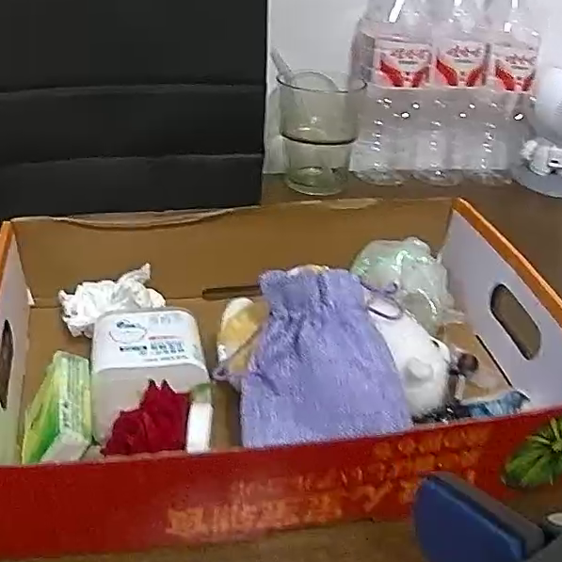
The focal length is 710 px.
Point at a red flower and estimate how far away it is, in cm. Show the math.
Position in the image: (154, 420)
Edges: (114, 417), (188, 425)
Size in the image = √((188 - 114)² + (425 - 417)²) = 74 px
True size ≈ 3.6 cm
Distance from the camera = focal length × true size / size in the image = 710 × 3.6 / 74 = 34.5 cm
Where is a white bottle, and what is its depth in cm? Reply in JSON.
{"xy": [150, 359], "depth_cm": 38.0}
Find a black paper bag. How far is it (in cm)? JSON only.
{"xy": [109, 25], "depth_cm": 52.1}
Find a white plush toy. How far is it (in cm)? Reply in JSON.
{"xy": [417, 369], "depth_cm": 37.0}
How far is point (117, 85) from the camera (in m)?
0.548
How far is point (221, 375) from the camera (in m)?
0.376
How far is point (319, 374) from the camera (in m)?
0.362
